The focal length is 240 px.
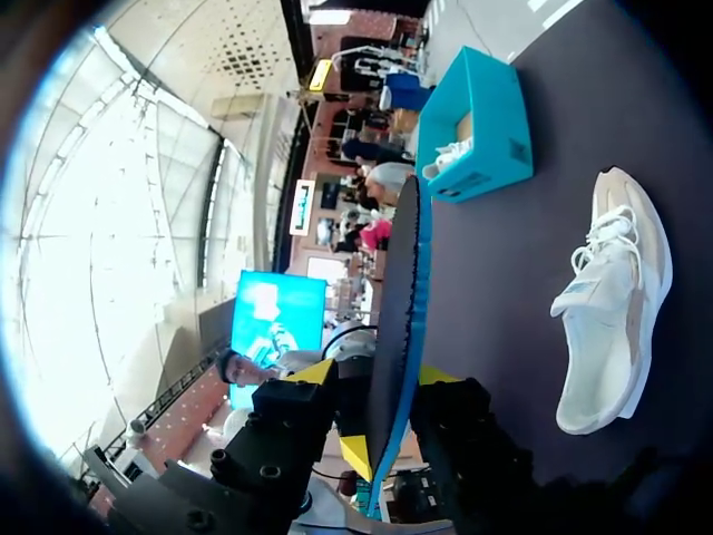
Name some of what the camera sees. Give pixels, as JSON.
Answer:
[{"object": "insole", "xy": [398, 301]}, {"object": "shoe", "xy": [612, 301]}]

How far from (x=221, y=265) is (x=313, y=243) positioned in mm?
2670

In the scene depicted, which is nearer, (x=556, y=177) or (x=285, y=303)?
(x=556, y=177)

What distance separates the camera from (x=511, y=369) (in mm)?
357

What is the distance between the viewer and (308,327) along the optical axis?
1.47 metres

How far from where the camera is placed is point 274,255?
6389mm

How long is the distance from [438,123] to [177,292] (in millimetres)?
5621

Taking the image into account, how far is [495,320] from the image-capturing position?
44.2cm

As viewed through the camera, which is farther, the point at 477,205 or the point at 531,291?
the point at 477,205

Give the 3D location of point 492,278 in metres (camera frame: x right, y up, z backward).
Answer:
(0.266, -0.008, -0.468)

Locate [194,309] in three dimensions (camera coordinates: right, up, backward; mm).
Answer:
(-4169, -822, -4320)

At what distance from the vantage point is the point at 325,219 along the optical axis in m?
6.37

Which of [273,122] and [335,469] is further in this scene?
[273,122]

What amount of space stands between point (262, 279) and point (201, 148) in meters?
5.22

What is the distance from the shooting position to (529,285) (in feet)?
1.14

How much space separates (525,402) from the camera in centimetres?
29.7

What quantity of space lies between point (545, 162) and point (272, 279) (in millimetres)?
1564

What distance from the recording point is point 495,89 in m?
0.30
